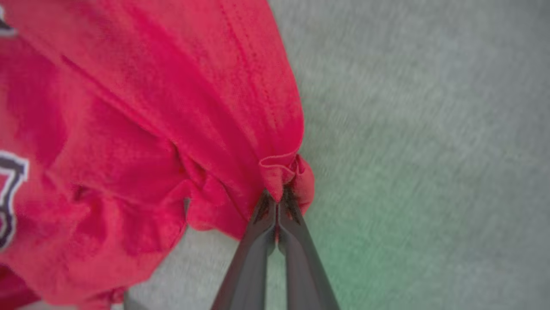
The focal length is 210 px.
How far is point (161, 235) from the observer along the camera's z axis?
0.109 metres

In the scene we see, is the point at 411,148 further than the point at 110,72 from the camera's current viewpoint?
Yes

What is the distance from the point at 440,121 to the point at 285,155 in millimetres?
86

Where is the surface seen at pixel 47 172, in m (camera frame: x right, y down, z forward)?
(-0.111, 0.009, 0.099)

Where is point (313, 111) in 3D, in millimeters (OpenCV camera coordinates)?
(19, -21, 106)

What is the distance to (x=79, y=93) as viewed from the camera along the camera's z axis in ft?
0.303

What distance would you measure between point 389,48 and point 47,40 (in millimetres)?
156

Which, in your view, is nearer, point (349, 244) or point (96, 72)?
point (96, 72)

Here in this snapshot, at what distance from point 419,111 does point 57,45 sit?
0.172 m

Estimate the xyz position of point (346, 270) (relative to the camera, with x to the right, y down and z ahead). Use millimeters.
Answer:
(42, 67, 121)

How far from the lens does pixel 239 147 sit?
10.2 centimetres

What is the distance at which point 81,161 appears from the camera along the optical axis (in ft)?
0.306

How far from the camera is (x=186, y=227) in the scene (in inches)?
4.39

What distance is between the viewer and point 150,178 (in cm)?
10.3

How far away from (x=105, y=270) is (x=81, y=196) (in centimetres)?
4.0

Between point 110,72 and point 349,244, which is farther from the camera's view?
point 349,244

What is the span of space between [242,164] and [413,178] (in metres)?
0.092

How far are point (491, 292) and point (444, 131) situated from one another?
0.116 metres

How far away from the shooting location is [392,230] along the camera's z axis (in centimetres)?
11.8

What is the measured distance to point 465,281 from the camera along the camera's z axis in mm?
126

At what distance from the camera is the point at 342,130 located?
0.108 m
